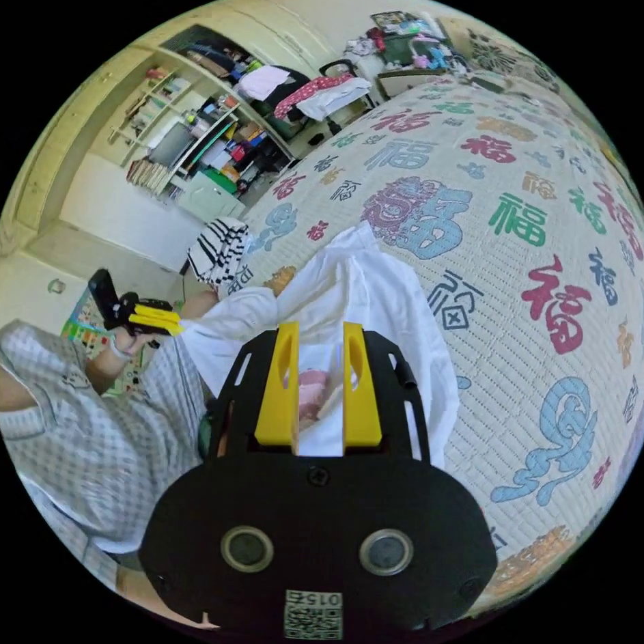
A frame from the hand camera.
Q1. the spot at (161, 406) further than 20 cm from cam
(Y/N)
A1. Y.

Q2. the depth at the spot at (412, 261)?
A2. 25.1 cm.

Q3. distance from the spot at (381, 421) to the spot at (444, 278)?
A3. 23.2 cm.

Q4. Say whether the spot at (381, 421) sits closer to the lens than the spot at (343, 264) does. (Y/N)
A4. Y.

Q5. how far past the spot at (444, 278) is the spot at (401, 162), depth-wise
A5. 9.7 cm.

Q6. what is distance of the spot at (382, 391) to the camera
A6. 7.4 cm.

